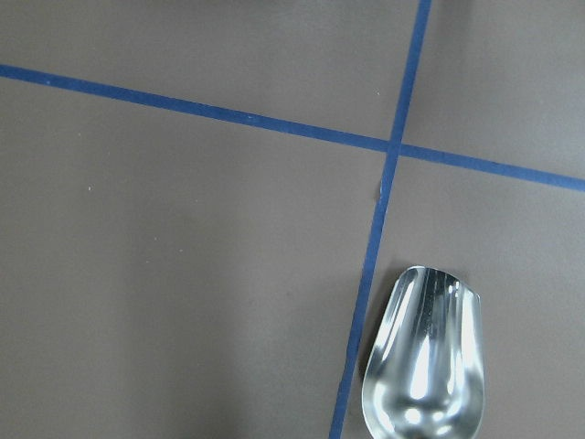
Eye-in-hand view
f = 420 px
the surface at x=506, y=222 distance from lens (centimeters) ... 36.2
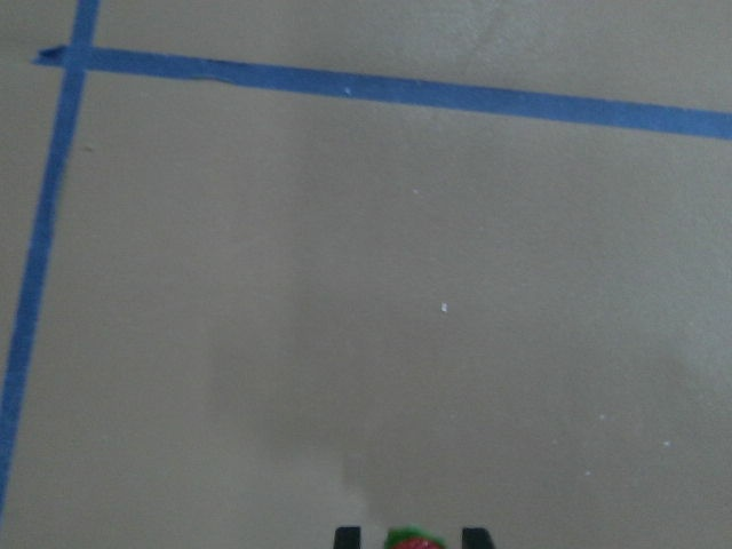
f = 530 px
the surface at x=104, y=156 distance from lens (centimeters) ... 21.1
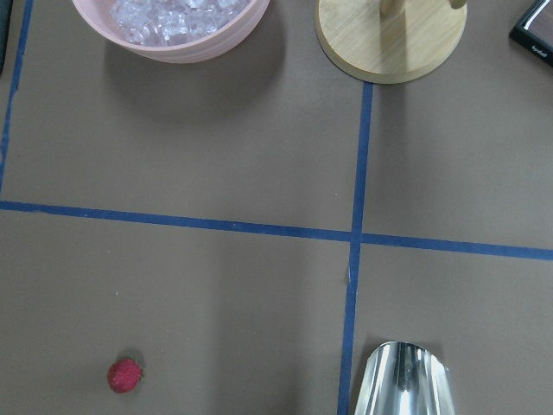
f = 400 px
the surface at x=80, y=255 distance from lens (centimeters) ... 42.8
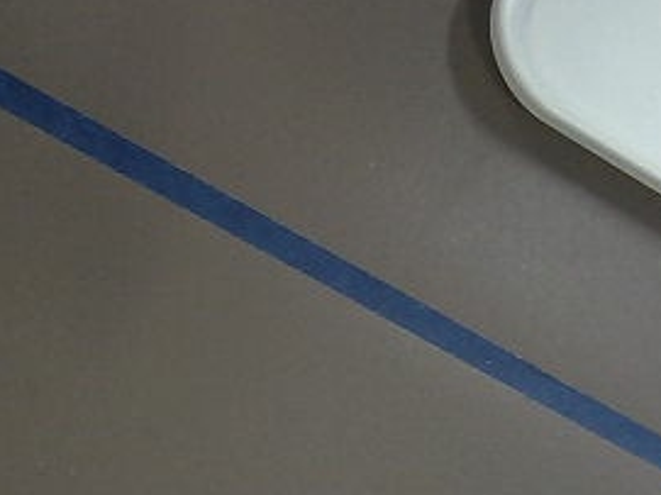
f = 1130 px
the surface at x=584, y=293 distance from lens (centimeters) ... 36.2
